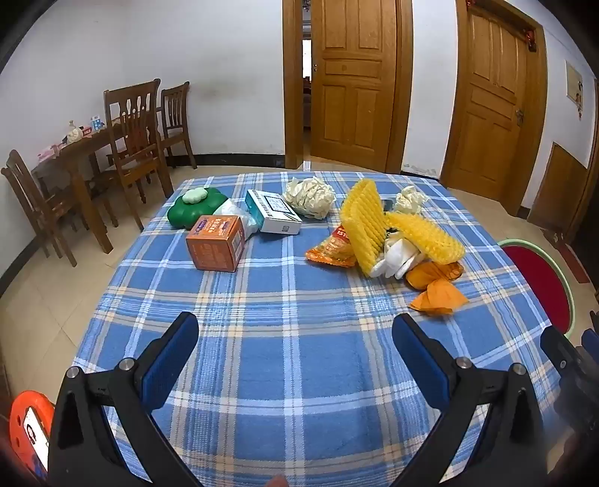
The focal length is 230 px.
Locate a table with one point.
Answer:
(85, 146)

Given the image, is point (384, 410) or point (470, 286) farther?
point (470, 286)

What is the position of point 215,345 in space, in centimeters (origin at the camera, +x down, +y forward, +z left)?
(8.1, 17.1, 6.7)

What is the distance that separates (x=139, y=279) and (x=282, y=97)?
1.81 meters

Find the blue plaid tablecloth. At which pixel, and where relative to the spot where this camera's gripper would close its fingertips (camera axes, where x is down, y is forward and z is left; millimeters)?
(284, 337), offset (38, 48, 10)

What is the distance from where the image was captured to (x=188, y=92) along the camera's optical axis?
1.62m

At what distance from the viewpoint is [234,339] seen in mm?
176

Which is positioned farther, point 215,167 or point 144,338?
point 215,167

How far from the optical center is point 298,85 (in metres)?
1.53

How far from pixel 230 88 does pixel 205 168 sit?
0.82 meters

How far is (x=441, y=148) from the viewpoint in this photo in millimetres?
1424

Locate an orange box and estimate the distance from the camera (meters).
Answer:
[217, 244], 0.213 meters

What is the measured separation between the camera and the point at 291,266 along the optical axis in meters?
0.24

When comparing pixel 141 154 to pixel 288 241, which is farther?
pixel 141 154

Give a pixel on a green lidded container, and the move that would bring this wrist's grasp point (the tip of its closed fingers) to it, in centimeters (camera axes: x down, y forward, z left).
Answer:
(195,209), offset (-8.7, 16.1, 13.9)

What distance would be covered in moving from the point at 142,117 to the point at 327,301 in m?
1.44

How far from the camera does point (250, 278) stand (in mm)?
229

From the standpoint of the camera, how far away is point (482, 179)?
5.232ft

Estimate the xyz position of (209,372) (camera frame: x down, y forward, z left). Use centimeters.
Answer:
(9.7, 15.2, 6.8)

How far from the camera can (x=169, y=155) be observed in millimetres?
2096

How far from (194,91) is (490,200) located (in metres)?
3.01
